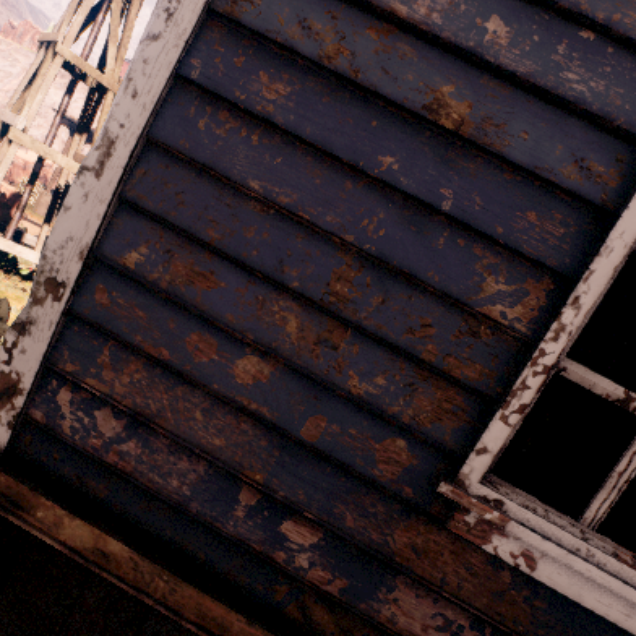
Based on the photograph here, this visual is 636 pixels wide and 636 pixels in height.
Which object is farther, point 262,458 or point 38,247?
point 38,247

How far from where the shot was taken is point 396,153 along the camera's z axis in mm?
1713

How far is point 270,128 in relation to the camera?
175cm

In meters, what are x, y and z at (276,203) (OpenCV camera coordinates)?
(-0.14, -0.35, 1.73)

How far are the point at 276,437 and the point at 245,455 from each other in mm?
124

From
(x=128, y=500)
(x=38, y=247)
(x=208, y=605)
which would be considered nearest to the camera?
(x=208, y=605)

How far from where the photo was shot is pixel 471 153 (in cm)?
171

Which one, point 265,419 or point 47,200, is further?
point 47,200

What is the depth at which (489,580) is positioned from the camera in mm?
1661

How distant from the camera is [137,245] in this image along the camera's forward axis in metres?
1.77

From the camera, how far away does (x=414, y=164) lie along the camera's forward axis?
1708 mm

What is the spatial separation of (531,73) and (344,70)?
0.55 metres

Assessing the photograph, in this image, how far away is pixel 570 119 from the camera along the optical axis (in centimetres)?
169

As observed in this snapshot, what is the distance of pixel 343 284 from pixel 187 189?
1.99ft

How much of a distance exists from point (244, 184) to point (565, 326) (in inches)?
42.8

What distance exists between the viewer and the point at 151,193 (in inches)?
69.4

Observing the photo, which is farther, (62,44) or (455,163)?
(62,44)

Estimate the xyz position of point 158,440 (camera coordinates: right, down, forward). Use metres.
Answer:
(-0.57, 0.44, 1.76)

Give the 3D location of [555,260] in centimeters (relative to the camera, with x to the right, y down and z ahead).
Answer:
(71, -16, 166)

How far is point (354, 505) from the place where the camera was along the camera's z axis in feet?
5.57

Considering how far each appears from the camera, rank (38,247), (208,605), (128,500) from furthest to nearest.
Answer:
(38,247) > (128,500) > (208,605)

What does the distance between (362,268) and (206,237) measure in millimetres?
521

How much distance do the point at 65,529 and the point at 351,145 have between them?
1592 millimetres
